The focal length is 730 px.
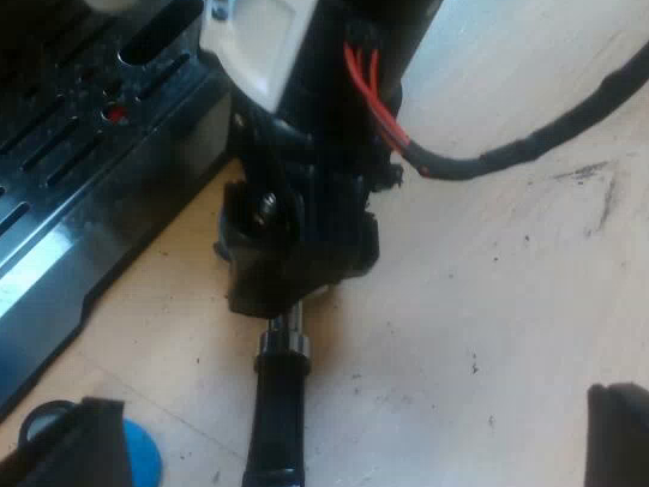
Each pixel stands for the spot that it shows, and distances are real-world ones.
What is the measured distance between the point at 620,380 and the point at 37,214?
278 mm

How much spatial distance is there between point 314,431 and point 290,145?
0.492 feet

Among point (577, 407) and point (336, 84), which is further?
point (577, 407)

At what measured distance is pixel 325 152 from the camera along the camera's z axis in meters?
0.24

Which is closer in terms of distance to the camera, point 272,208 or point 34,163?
point 272,208

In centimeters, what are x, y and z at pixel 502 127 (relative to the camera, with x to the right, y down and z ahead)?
(10.1, -6.6, 41.8)

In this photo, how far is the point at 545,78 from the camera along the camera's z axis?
1.432 ft

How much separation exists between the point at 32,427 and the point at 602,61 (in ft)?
1.21

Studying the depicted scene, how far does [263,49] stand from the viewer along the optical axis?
0.23 metres

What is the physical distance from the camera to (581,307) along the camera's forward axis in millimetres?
360

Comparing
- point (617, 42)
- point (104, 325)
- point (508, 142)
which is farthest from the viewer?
point (617, 42)

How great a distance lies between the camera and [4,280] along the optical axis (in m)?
0.31

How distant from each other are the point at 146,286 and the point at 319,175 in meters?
0.17

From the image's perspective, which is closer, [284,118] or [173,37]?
[284,118]

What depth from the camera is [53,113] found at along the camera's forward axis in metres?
0.36

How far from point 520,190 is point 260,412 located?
188 mm

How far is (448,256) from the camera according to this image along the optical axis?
0.38 metres

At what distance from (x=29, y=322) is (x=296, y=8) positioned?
0.19 meters

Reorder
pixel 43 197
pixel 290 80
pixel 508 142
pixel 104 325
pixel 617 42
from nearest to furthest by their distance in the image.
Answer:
1. pixel 290 80
2. pixel 43 197
3. pixel 104 325
4. pixel 508 142
5. pixel 617 42

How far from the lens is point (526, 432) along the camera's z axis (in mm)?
329

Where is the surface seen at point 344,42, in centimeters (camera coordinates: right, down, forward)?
(0.6, -6.1, 22.4)

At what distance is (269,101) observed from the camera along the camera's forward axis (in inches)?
9.04

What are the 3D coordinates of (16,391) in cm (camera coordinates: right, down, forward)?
(-13.9, 6.7, 32.9)
